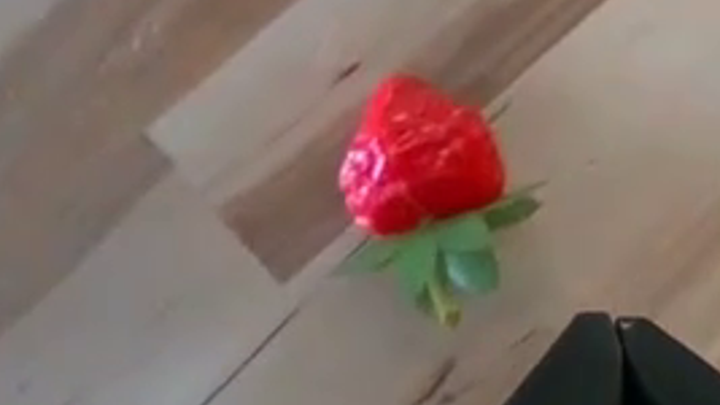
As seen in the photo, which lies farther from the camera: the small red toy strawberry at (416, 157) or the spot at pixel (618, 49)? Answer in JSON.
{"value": "spot at pixel (618, 49)"}
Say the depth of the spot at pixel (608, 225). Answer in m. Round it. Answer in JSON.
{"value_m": 0.18}
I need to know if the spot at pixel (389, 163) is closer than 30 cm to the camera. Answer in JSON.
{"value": true}
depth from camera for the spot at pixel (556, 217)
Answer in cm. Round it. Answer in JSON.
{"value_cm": 18}
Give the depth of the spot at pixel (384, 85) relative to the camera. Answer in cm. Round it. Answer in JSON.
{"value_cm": 18}
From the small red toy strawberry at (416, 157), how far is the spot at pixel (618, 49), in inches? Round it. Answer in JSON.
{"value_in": 2}
